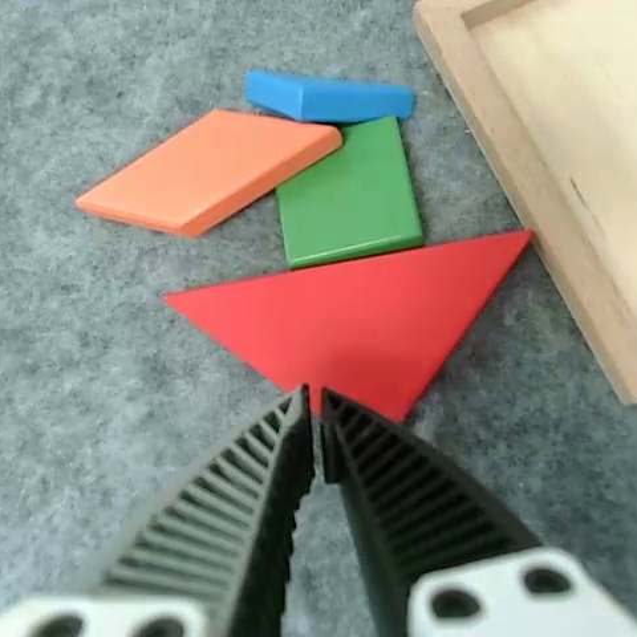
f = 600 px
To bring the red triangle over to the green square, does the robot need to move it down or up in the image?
Up
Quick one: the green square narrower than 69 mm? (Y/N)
Y
